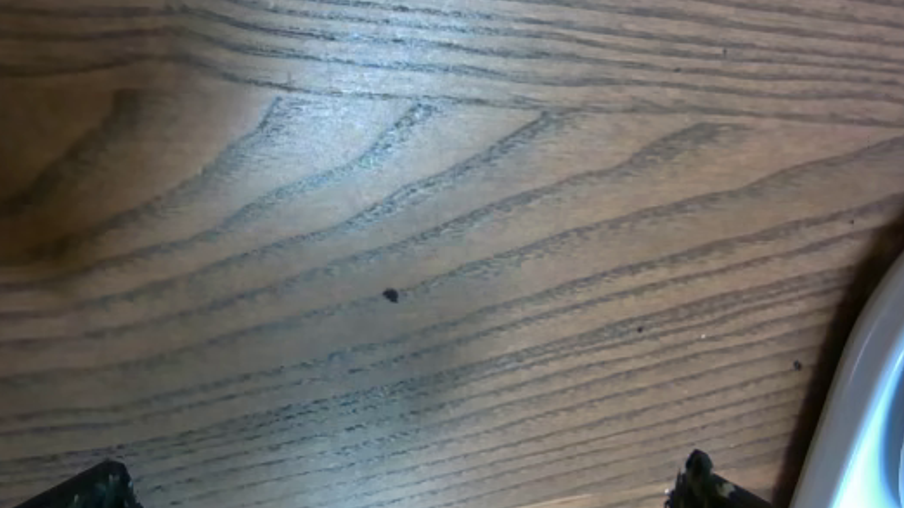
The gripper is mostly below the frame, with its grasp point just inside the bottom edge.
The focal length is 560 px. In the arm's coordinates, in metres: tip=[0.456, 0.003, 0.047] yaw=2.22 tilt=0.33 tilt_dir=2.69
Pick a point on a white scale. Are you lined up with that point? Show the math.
White scale: at (882, 479)
Going straight down, the gripper lands at: (347, 364)
Offset right in the image ~ 0.189 m
Offset up in the image ~ -0.060 m
Image right, in the arm's axes = (cos(yaw), sin(yaw)) = (cos(2.22), sin(2.22)) = (-0.605, 0.797)
Image up, in the arm's axes = (-sin(yaw), cos(yaw)) = (-0.797, -0.605)
Move = offset right * image right + offset up * image up = 0.189 * (-0.605, 0.797) + (-0.060) * (-0.797, -0.605) = (-0.067, 0.187) m
Target = tip + move = (0.456, 0.003) + (-0.067, 0.187) = (0.389, 0.190) m
Length of the move = sqrt((-0.067)**2 + 0.187**2) = 0.199 m
Lined up (within 0.02 m)? 0.199 >= 0.02, so no
